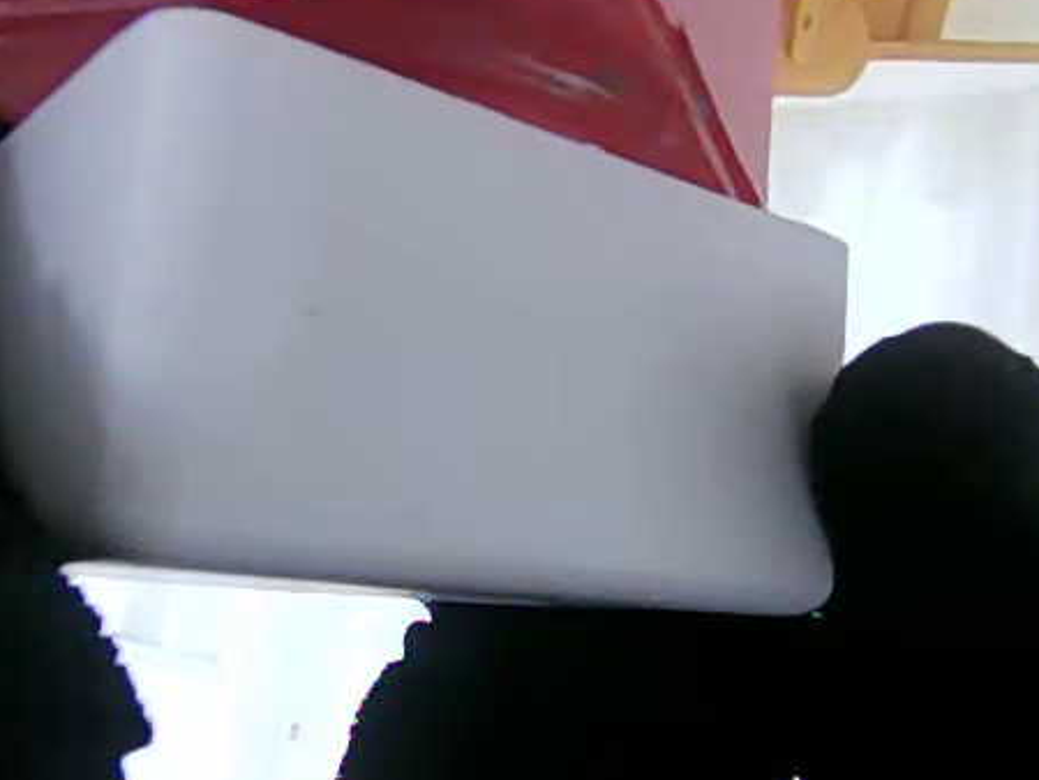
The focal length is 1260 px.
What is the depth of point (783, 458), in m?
0.108
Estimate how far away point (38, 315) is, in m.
0.081
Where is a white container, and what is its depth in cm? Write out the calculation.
Location: (402, 349)
Edge pixels: (367, 584), (415, 83)
Size in pixels = sqrt((415 - 367)**2 + (584 - 83)**2) = 503 px
Physical size ~ 3.4 cm
Depth = focal length * physical size / size in pixels = 1260 * 3.4 / 503 = 8.5 cm
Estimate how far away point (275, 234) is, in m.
0.081
